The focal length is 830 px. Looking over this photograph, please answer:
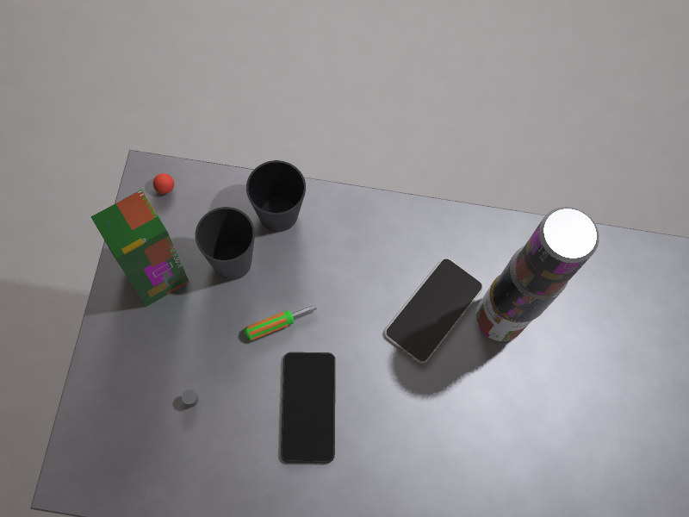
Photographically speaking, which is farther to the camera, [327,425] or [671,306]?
[671,306]

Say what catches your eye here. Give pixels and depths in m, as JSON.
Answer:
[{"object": "box", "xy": [141, 247], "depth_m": 1.032}, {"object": "screwdriver", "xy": [274, 323], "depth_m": 1.184}, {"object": "can", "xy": [556, 250], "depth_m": 0.894}, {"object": "ball", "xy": [164, 183], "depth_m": 1.244}]

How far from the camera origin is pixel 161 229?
1.032 metres

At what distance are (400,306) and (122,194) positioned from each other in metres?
0.458

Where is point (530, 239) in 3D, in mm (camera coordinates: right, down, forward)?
(213, -21, 949)

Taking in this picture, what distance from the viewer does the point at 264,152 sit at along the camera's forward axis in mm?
2308

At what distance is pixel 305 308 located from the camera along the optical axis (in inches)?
47.29

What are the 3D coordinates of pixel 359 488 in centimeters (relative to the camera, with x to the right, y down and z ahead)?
(2.1, 31.4, 113.1)

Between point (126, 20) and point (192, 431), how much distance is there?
65.24 inches

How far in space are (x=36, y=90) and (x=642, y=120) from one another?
1.740 meters

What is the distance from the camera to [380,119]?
2359mm

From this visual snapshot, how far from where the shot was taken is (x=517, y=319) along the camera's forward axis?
1.093m

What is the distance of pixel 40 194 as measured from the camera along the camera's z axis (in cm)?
223.9

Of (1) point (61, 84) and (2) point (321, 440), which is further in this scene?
(1) point (61, 84)

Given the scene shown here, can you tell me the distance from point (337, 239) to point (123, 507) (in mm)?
484

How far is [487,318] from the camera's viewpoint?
45.55 inches

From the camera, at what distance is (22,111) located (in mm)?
2324

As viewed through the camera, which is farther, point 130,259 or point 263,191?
point 263,191
